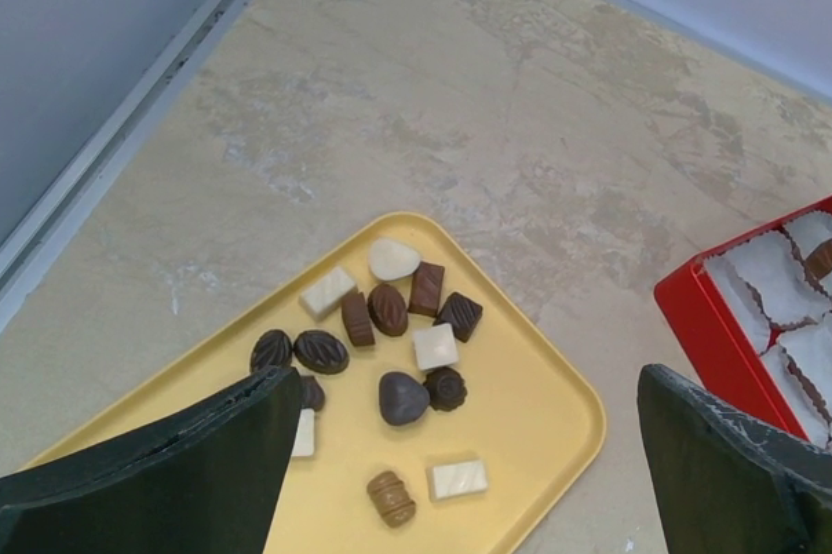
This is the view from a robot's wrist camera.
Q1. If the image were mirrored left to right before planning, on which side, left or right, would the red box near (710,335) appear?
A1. Left.

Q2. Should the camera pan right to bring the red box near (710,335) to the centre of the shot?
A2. Yes.

